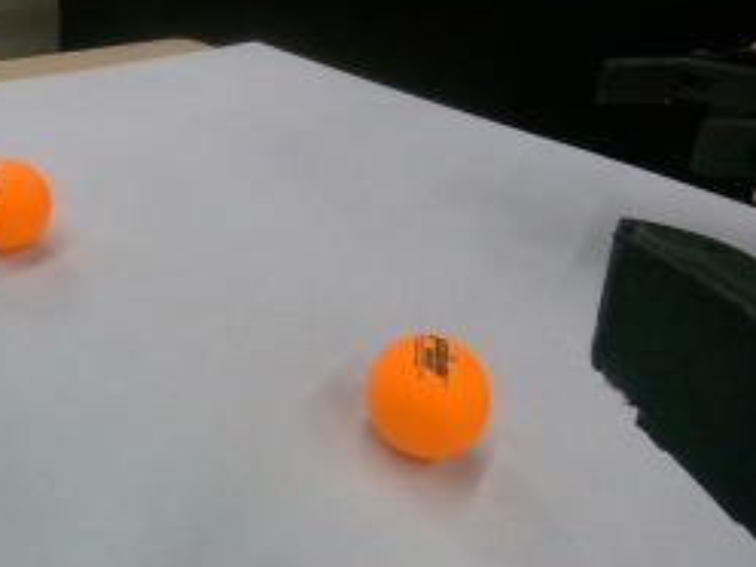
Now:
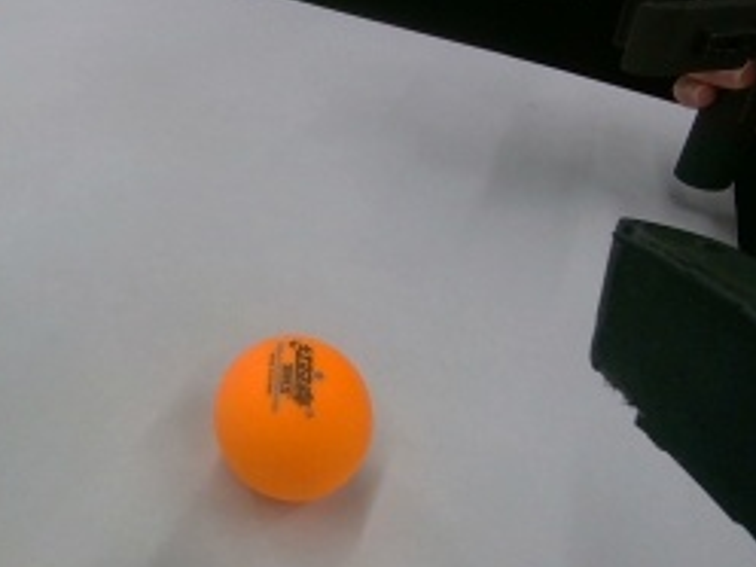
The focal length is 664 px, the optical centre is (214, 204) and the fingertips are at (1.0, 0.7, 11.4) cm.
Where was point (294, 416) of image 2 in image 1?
[433, 384]
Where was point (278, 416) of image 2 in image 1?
[422, 383]
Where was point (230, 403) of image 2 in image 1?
[380, 374]
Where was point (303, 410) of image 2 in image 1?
[441, 380]
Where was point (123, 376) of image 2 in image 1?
[284, 361]
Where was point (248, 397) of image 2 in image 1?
[397, 368]
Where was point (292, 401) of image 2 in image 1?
[433, 373]
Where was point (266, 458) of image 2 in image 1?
[408, 416]
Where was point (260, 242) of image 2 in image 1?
[387, 280]
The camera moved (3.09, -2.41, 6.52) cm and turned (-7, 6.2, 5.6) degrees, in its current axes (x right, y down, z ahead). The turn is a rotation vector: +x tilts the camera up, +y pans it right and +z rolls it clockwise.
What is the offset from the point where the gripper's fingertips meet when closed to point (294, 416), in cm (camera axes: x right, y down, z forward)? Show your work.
Match in image 1: (433, 384)
Lens distortion: small
With the camera's turn undone = (433, 384) rotated by (7, -6.2, -5.6) degrees = (363, 278)
Parallax in y = 278 - 416 = -138 px
Pixels from centre = 278 - 204 = 74 px
Depth = (focal length * move down - pixels from centre * move ahead) / parallax = (664 * (-2.41) - 74 * 6.52) / (-138) = (-1600.24 - 482.48) / (-138) = -2082.72 / (-138) = 15.1 cm
Right of the camera = (x - centre x) * depth / focal length = (294 - 214) * 15.1 / 664 = 1.8 cm
Down from the camera = (y - centre y) * depth / focal length = (416 - 204) * 15.1 / 664 = 4.8 cm
From the fingertips = (right, down, depth) - fingertips = (1.8, 4.8, 15.1) - (1.0, 0.7, 11.4) = (0.8, 4.1, 3.7) cm
Between the fingers? no
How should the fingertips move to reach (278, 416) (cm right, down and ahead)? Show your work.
Match in image 1: (422, 383)
Lens distortion: small
With the camera's turn undone = (422, 383) rotated by (7, -6.2, -5.6) degrees = (353, 278)
Parallax in y = 278 - 416 = -138 px
Pixels from centre = 278 - 204 = 74 px
Depth = (focal length * move down - pixels from centre * move ahead) / parallax = (664 * (-2.41) - 74 * 6.52) / (-138) = (-1600.24 - 482.48) / (-138) = -2082.72 / (-138) = 15.1 cm
Right of the camera = (x - centre x) * depth / focal length = (278 - 214) * 15.1 / 664 = 1.5 cm
Down from the camera = (y - centre y) * depth / focal length = (416 - 204) * 15.1 / 664 = 4.8 cm
From the fingertips = (right, down, depth) - fingertips = (1.5, 4.8, 15.1) - (1.0, 0.7, 11.4) = (0.5, 4.1, 3.7) cm
Between the fingers? no
